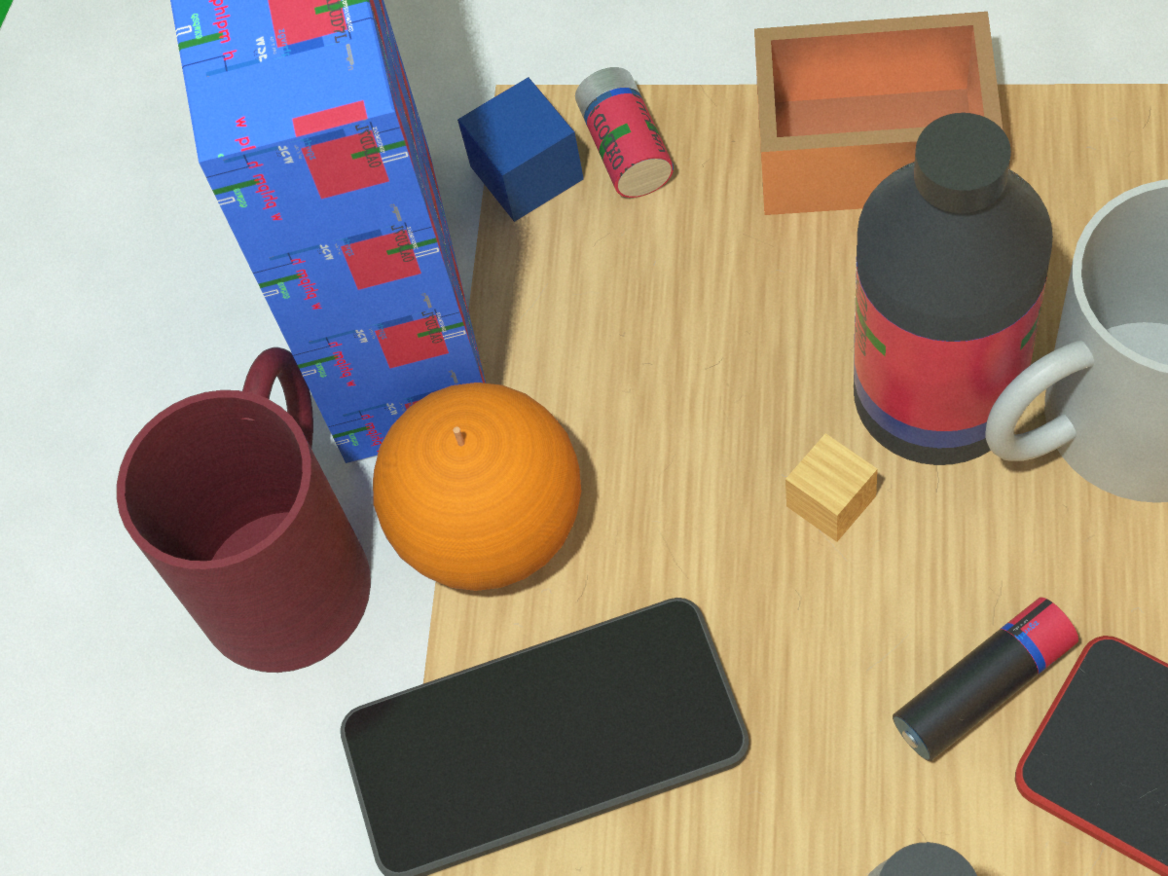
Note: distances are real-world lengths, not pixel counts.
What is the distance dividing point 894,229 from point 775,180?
144 mm

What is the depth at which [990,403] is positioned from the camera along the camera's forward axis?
0.723m

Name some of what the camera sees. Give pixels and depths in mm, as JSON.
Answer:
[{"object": "phone", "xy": [542, 739], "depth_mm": 720}]

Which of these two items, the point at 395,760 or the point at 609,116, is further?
the point at 609,116

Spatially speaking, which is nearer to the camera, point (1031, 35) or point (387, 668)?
point (387, 668)

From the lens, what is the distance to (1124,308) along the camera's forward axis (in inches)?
30.06

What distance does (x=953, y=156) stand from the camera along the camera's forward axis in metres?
0.633

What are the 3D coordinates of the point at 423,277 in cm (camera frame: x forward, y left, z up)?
(68.7, 5.5, 5.5)

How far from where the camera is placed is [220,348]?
82.1 cm

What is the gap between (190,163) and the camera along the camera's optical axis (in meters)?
0.866

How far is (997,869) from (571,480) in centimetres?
20.3

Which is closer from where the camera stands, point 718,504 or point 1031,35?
point 718,504

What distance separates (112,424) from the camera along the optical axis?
31.89 inches

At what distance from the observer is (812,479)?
2.420ft

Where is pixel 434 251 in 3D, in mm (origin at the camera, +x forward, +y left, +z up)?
(675, 51, 63)

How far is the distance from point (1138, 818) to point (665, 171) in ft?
1.046

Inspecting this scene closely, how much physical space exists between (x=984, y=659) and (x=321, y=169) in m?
0.288

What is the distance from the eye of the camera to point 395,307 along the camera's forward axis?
27.52 inches
